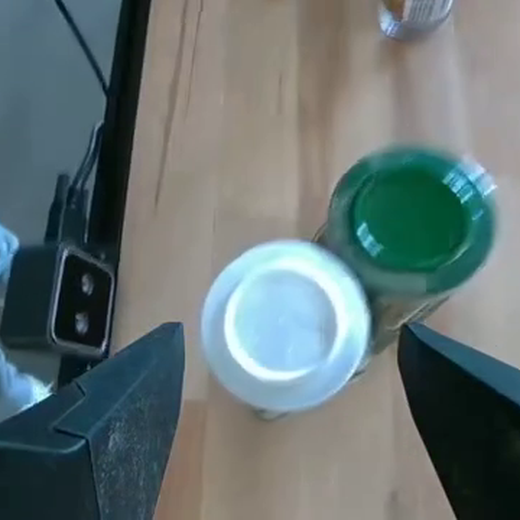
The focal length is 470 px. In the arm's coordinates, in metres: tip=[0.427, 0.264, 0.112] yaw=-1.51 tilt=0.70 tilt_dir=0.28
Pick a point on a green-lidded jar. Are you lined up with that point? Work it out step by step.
Green-lidded jar: pixel (416, 230)
Spot straight below the gripper: (300, 350)
Offset right in the picture ≈ 0.032 m
Offset up in the picture ≈ 0.031 m
Picture right, in the arm's axes = (cos(yaw), sin(yaw)) = (cos(-1.51), sin(-1.51)) = (0.061, -0.998)
Picture up, in the arm's axes = (-sin(yaw), cos(yaw)) = (0.998, 0.061)
Move = offset right × picture right + offset up × picture up = 0.032 × (0.061, -0.998) + 0.031 × (0.998, 0.061) = (0.033, -0.030) m
New position = tip + move = (0.427, 0.264) + (0.033, -0.030) = (0.460, 0.234) m
Length of the move = √(0.033² + (-0.030)²) = 0.045 m
Lined up (within 0.02 m)? 0.045 ≥ 0.02, so no
